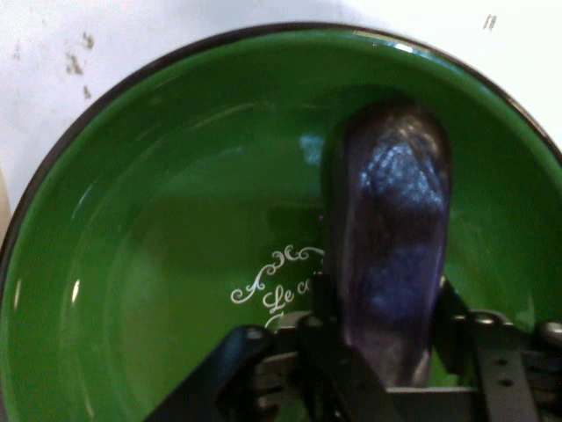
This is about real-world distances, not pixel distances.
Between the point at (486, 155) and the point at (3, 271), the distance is seven inches.
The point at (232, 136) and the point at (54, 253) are three inches apart.
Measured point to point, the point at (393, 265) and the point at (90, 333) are five inches apart.
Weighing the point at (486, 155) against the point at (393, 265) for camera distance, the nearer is the point at (393, 265).
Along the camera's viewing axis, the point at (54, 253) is eight inches out.
